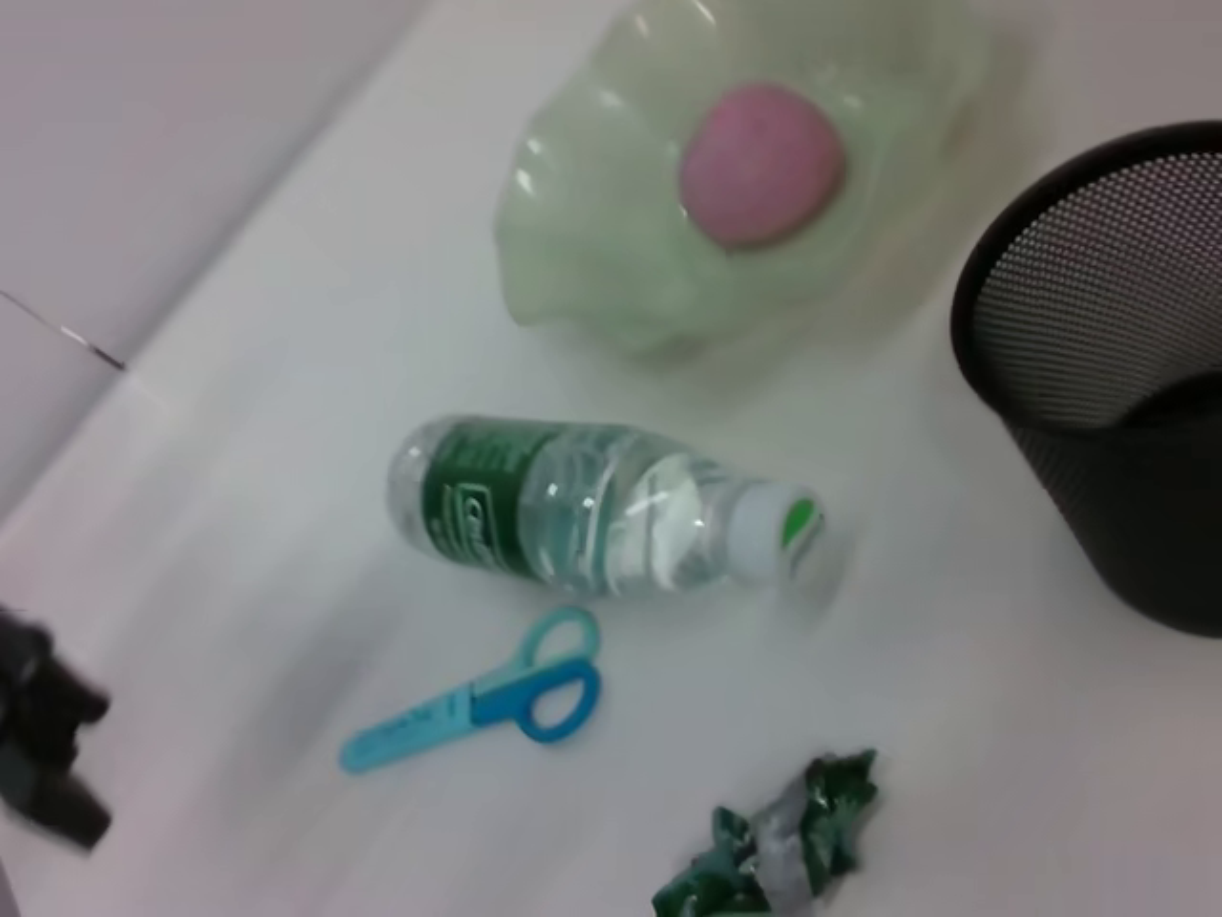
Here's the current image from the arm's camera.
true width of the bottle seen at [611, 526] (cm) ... 6
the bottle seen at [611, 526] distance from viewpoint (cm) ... 37
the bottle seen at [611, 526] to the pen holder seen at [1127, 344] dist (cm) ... 16
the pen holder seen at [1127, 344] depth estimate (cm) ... 31
